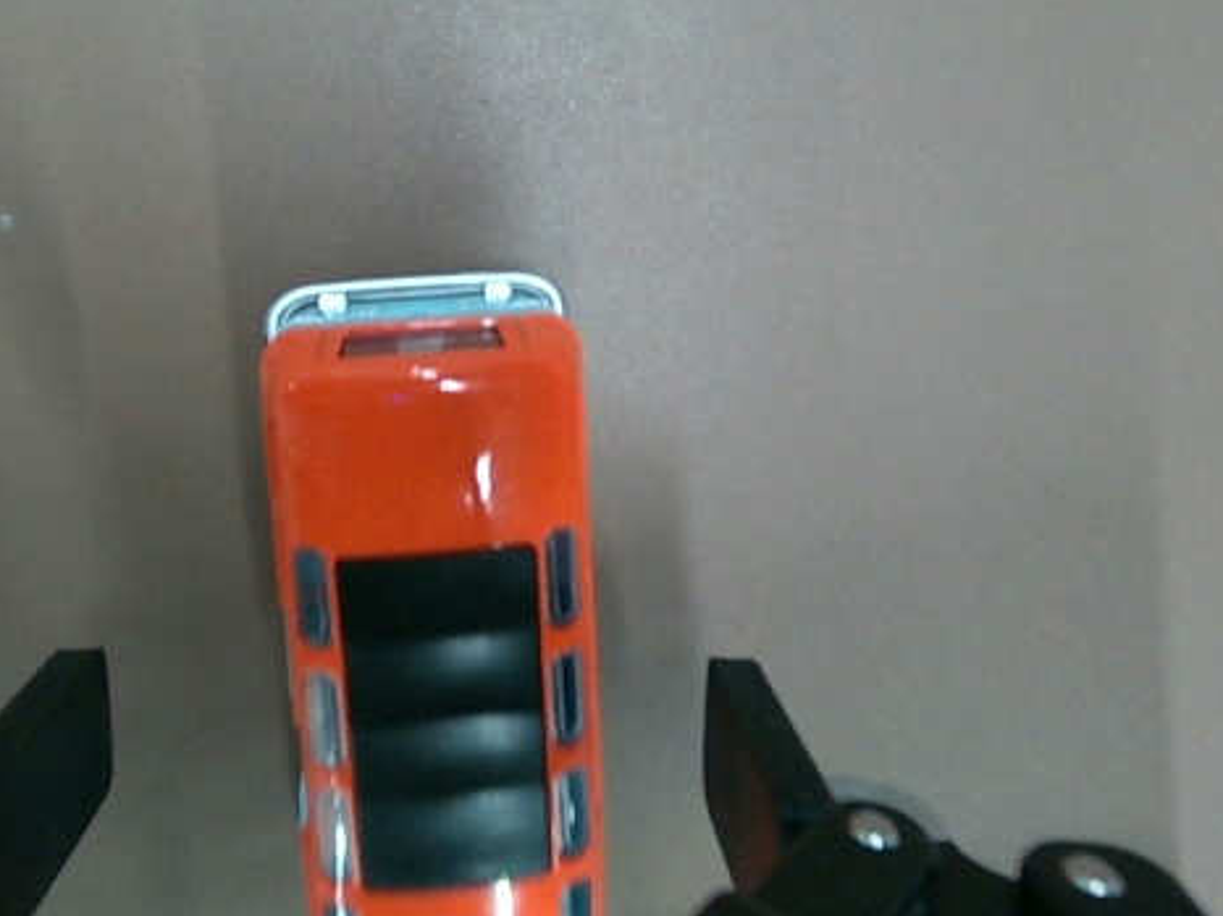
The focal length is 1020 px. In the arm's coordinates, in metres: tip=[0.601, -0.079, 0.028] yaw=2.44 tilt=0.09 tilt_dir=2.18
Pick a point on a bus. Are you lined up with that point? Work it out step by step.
Bus: pixel (434, 654)
Where the gripper would land: (417, 683)
Error right in the image ≈ 0.003 m
Error up in the image ≈ 0.015 m
Image right, in the arm's axes = (cos(yaw), sin(yaw)) = (cos(2.44), sin(2.44)) = (-0.764, 0.645)
Image up, in the arm's axes = (-sin(yaw), cos(yaw)) = (-0.645, -0.764)
Move = error right × image right + error up × image up = 0.003 × (-0.764, 0.645) + 0.015 × (-0.645, -0.764) = (-0.012, -0.010) m
Goal = tip + move = (0.601, -0.079) + (-0.012, -0.010) = (0.589, -0.089) m
Length of the move = √((-0.012)² + (-0.010)²) = 0.016 m
Lined up (within 0.02 m)? 0.016 < 0.02, so yes
